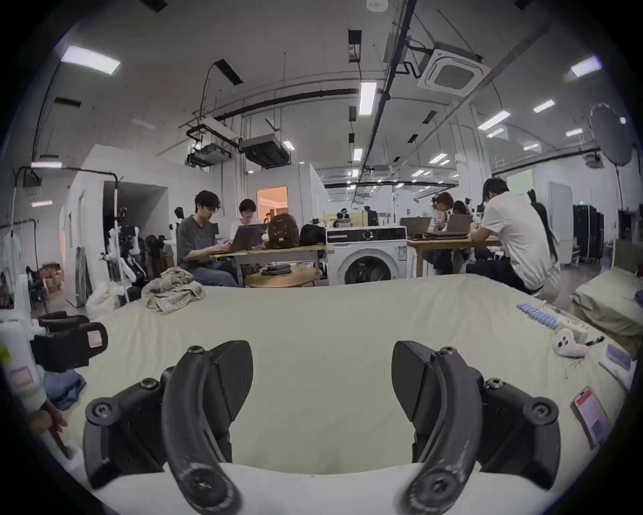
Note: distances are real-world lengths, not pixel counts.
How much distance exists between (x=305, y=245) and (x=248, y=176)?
18.821 feet

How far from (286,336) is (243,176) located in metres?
6.605

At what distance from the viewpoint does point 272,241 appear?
4.528 ft

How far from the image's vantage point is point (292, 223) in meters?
1.409

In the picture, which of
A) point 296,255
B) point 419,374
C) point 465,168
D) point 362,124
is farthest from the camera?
point 362,124

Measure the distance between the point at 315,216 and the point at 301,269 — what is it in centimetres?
474.8

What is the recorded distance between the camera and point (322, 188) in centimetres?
752.1

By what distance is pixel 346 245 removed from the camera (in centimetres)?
131.4

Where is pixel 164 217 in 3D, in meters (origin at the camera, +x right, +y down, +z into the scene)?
(-4.012, -1.027, 3.728)

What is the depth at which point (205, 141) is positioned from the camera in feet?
13.769

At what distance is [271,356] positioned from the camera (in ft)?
1.354

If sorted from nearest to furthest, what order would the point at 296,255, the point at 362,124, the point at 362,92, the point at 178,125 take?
1. the point at 296,255
2. the point at 362,92
3. the point at 178,125
4. the point at 362,124

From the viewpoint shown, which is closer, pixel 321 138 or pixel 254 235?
pixel 254 235

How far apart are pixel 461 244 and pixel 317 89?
438.2 centimetres

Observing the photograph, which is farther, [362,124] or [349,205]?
[349,205]

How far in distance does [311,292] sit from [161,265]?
4562 millimetres

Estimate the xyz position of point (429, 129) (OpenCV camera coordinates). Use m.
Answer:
(4.289, -5.103, 5.661)

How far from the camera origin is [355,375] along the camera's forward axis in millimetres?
333

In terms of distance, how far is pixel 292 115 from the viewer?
5232 millimetres

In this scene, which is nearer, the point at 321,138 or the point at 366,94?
the point at 366,94

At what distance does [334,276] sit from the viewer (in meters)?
1.370

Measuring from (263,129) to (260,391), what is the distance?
7.364 meters

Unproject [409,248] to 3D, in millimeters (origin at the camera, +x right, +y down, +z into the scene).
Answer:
(660, -70, 1333)
